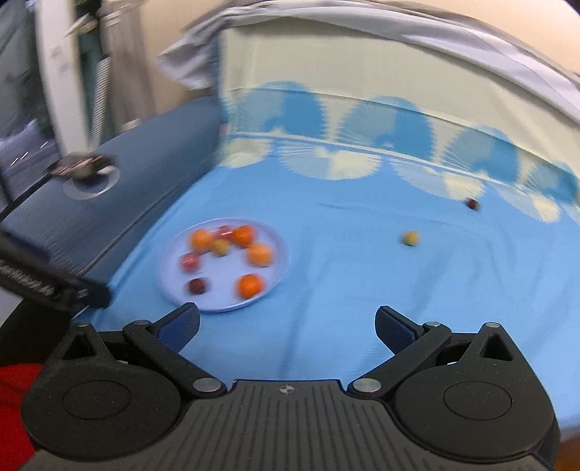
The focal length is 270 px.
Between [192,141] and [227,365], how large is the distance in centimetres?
51.0

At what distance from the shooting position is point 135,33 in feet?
2.364

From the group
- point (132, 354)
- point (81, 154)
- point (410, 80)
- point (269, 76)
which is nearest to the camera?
point (132, 354)

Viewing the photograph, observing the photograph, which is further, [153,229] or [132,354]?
[153,229]

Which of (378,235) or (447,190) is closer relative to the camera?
(378,235)

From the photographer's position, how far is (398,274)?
15.20 inches

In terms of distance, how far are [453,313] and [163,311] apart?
40.4 cm

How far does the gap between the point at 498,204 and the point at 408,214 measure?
0.287 meters

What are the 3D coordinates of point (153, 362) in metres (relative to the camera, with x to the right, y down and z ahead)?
(-0.039, 0.034, 0.065)

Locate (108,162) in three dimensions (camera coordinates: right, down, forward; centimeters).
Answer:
(-30.0, -13.4, 36.6)

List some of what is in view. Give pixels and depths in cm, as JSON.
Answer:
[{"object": "loose dark date", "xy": [472, 203], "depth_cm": 50.5}, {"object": "loose green fruit", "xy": [410, 238], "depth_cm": 43.1}]

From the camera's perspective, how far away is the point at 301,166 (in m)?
0.669

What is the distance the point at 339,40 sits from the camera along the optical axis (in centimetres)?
55.6

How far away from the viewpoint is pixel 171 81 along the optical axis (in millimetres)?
909

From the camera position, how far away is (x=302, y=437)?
41mm

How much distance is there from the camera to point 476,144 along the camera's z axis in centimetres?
58.5

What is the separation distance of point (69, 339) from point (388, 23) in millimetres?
786

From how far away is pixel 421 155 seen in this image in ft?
2.142
